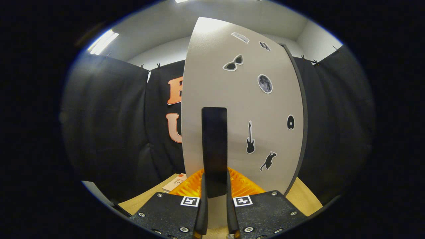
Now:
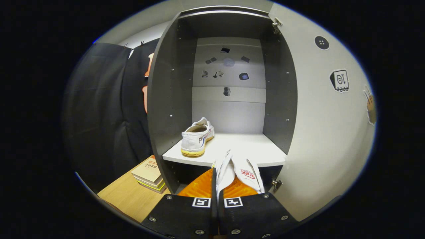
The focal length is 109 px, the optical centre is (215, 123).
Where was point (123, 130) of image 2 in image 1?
[147, 150]
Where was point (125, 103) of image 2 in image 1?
[148, 126]
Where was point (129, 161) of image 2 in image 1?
[152, 178]
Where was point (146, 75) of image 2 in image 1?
[169, 102]
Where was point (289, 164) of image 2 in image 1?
[278, 177]
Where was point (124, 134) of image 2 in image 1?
[148, 154]
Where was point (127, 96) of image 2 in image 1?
[150, 120]
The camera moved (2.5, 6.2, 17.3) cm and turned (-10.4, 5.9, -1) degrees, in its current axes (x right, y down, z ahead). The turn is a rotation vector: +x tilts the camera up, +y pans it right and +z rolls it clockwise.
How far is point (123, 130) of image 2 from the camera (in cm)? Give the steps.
Match in image 1: (147, 150)
Lens distortion: too large to triangulate
Estimated depth ≈ 68.2 cm
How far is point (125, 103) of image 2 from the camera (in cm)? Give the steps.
Match in image 1: (148, 126)
Lens distortion: too large to triangulate
Estimated depth ≈ 67.9 cm
